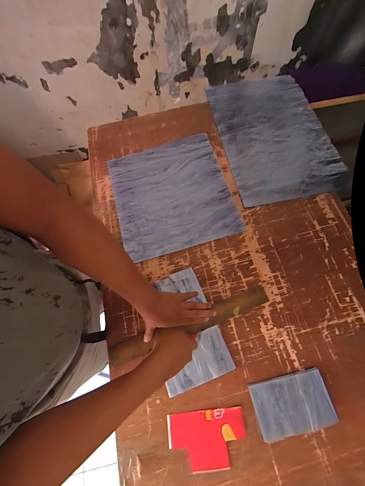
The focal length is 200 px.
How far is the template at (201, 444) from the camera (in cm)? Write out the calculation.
Endpoints: (168, 434), (246, 434)
Physical size ≈ 17.2 cm
Size in pixels = 246 - 168 = 78 px
Depth = focal length · physical size / size in pixels = 200 · 17.2 / 78 = 44.1 cm
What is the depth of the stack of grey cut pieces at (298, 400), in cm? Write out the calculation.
Endpoints: (255, 415), (329, 395)
Physical size ≈ 17.2 cm
Size in pixels = √((329 - 255)² + (415 - 395)²) = 77 px
Depth = focal length · physical size / size in pixels = 200 · 17.2 / 77 = 44.7 cm
